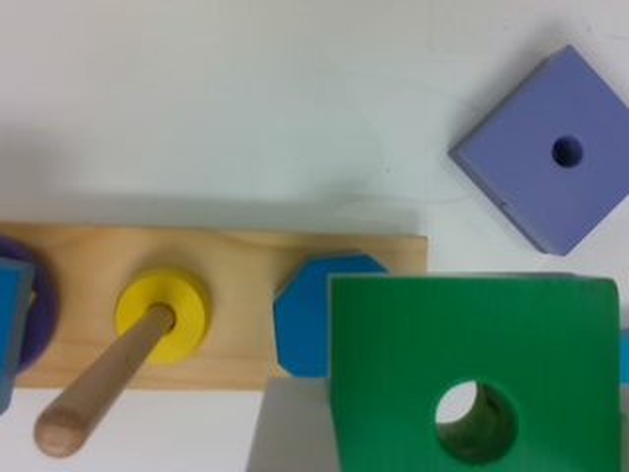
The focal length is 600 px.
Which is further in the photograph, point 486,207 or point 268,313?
point 486,207

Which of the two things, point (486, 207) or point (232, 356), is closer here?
point (232, 356)

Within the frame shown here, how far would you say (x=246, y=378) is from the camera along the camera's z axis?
1.072 feet

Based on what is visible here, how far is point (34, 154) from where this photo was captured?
332mm

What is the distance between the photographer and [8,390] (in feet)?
0.903

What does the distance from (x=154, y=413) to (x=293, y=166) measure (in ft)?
0.530

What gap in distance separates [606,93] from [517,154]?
0.056m

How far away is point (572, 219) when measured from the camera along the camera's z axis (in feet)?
1.066

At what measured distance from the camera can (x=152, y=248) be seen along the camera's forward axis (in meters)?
0.319

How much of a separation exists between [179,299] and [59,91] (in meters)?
0.134

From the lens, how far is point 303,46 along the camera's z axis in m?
0.337

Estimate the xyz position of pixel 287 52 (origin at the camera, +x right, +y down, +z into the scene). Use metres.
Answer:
(-0.015, -0.102, 0.336)

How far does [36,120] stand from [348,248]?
18.4 cm

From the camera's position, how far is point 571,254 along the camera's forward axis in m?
0.354

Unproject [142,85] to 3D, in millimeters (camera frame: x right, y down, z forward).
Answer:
(-95, -82, 333)

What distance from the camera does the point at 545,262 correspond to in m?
0.353

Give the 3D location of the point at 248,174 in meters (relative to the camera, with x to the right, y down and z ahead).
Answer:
(-0.038, -0.034, 0.340)

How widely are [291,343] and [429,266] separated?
10.1cm

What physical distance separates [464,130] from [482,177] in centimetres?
3.5

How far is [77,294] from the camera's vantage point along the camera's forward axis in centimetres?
31.8
